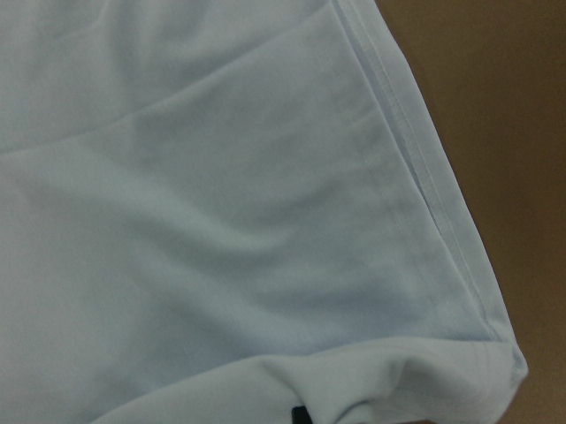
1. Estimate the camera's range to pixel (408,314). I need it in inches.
9.0
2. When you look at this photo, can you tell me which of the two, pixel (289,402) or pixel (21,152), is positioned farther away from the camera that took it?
pixel (21,152)
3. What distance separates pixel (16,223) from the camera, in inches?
10.2
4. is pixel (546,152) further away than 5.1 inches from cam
yes
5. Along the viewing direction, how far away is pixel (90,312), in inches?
9.9
